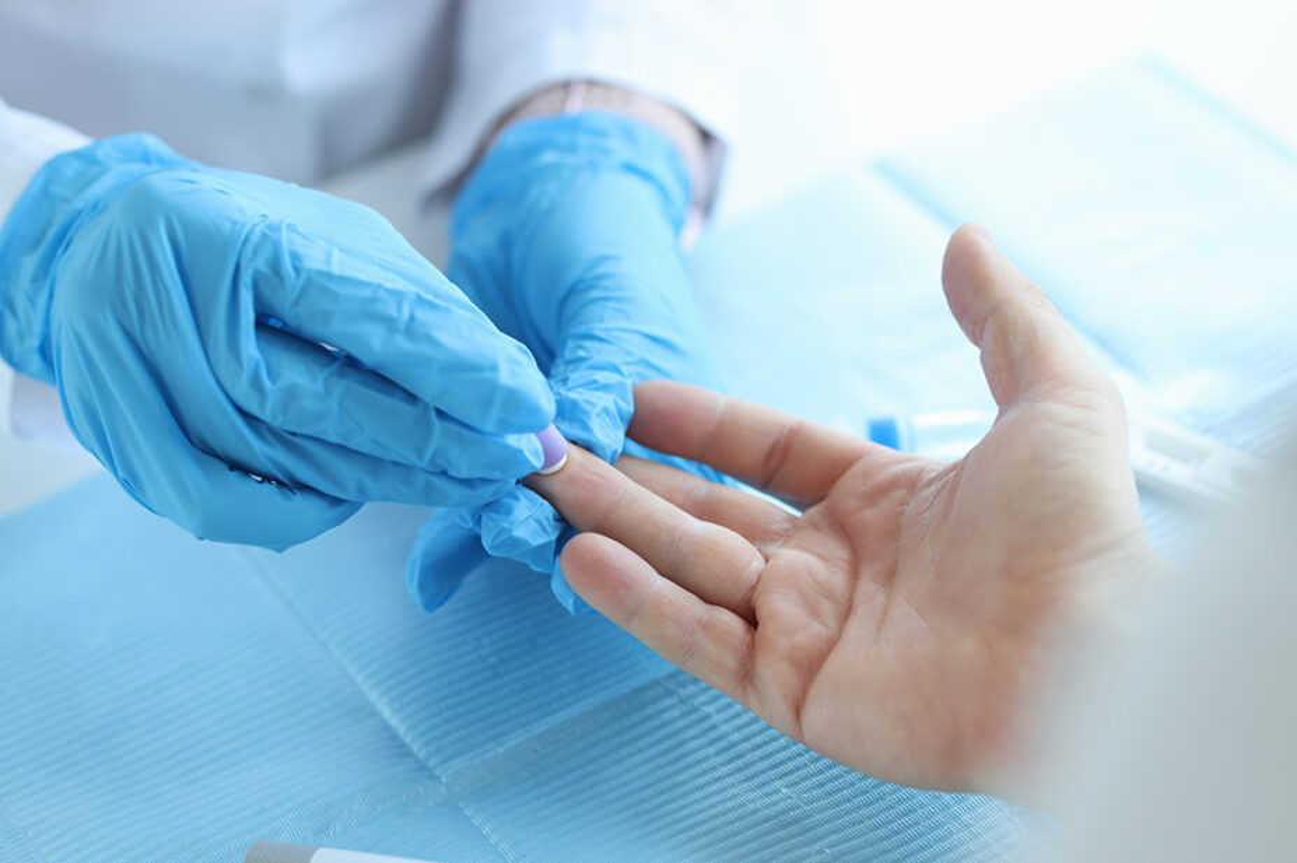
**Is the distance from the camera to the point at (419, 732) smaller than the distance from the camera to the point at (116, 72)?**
yes

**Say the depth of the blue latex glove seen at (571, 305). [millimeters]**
around 538 mm

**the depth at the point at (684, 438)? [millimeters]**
around 510 mm

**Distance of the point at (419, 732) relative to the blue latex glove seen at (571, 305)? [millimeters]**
around 142 mm

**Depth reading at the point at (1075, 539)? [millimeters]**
around 424 mm

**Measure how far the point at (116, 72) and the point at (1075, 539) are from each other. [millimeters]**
around 376 mm

